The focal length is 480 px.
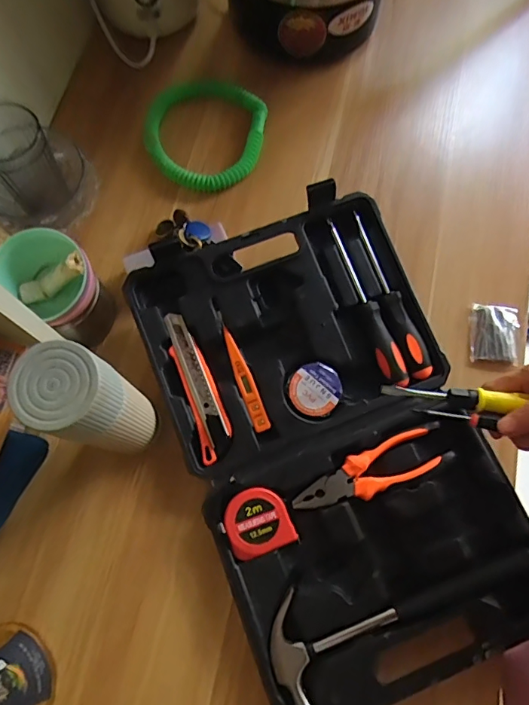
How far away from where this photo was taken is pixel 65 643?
17.24 inches

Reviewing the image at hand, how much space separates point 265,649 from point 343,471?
16.6cm

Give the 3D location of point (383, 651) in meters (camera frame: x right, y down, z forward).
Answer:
(0.102, 0.256, 0.412)

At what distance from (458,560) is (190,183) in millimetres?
483

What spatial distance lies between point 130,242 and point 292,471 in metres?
0.322

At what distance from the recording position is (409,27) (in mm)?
633

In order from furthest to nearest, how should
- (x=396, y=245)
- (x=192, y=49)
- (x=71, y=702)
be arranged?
(x=192, y=49)
(x=396, y=245)
(x=71, y=702)

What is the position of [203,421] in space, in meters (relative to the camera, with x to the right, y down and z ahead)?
(-0.058, 0.066, 0.463)

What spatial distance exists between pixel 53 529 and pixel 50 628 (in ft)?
0.283

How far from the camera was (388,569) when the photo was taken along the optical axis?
0.434m

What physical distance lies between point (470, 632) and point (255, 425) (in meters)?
0.256

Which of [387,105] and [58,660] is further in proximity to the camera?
[387,105]

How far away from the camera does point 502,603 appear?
1.363 ft

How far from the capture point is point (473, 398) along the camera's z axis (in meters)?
0.390

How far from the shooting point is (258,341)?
18.99 inches

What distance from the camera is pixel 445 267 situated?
22.37 inches

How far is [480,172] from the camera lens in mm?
611

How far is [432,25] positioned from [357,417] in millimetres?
543

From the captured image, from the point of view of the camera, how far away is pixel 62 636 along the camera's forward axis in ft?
1.443

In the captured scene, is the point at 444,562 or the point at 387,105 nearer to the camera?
the point at 444,562

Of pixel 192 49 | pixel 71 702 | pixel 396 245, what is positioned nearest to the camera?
pixel 71 702

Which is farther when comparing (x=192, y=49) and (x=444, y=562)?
(x=192, y=49)

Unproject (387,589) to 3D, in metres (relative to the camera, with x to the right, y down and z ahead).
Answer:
(0.110, 0.211, 0.429)
